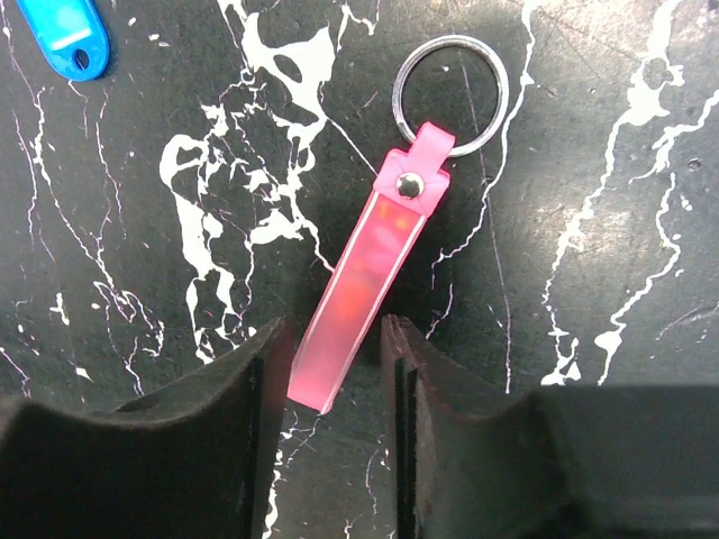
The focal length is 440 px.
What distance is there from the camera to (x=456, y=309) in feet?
0.475

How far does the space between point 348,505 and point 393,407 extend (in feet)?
0.350

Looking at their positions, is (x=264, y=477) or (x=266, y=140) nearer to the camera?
(x=264, y=477)

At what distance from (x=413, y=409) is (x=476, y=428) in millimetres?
41

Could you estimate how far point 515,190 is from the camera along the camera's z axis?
12.5cm

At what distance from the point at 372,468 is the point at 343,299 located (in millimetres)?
87

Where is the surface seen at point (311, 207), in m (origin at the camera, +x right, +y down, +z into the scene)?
(-0.016, -0.021, 0.142)

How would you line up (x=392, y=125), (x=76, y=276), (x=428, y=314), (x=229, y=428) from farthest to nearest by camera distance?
(x=76, y=276) → (x=428, y=314) → (x=392, y=125) → (x=229, y=428)

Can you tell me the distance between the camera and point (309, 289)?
6.10 inches

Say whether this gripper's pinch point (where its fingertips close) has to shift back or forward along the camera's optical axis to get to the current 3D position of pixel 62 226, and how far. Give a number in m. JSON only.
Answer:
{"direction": "forward", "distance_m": 0.021}

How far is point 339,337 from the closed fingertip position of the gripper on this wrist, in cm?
0.6

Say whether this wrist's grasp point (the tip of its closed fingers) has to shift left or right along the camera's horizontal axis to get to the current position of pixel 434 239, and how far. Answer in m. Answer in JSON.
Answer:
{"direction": "right", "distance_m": 0.031}

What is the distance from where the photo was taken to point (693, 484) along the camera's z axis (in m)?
0.030

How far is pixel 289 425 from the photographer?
186mm

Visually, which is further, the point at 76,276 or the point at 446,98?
the point at 76,276

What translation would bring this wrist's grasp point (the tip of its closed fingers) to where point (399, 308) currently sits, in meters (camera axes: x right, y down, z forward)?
(0.021, -0.005, 0.000)

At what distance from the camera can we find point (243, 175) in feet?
0.469

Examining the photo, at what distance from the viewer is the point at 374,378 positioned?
0.541 feet

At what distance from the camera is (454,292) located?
0.142 metres

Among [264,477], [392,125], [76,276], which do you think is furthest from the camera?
[76,276]

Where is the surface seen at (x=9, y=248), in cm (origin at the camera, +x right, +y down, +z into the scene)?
(-14.6, -1.0, 18.2)

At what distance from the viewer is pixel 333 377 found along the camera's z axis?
0.491 feet

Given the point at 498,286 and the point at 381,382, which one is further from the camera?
the point at 381,382

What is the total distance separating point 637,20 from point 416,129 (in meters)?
0.057

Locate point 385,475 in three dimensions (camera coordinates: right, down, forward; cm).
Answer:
(1.1, 8.5, 18.5)

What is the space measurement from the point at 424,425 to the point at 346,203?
8.1 cm

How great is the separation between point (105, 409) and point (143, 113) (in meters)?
0.147
